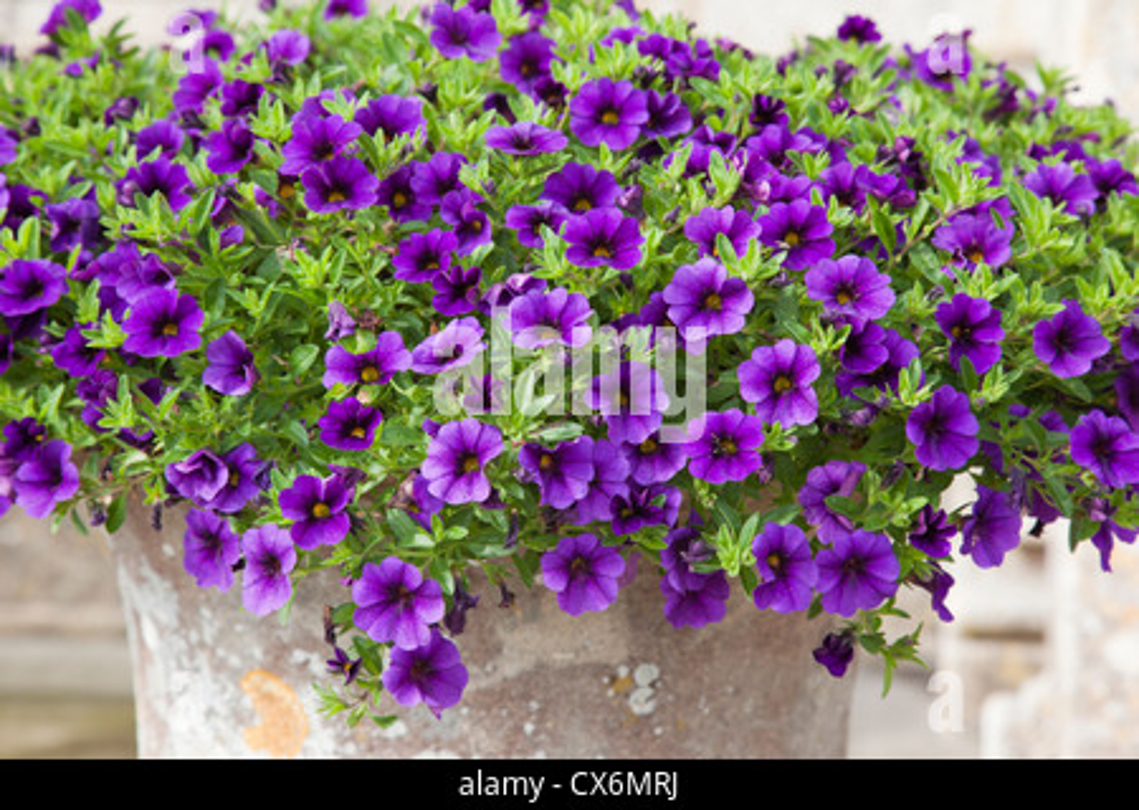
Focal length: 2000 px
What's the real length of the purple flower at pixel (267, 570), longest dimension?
29 mm

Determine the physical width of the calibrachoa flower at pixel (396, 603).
29 mm

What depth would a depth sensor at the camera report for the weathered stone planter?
710 mm

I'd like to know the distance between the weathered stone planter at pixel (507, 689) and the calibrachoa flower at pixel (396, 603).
88 mm

